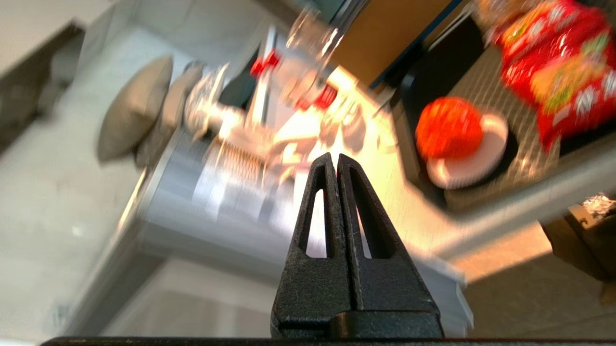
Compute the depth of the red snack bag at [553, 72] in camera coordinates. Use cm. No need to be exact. around 30 cm
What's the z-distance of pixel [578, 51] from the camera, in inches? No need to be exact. around 11 in
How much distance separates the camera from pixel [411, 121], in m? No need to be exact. around 0.47 m
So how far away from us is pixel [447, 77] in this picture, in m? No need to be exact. around 0.46 m
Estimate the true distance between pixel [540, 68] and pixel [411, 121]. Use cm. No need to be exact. around 18 cm
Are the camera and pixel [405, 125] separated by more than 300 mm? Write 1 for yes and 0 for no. 1
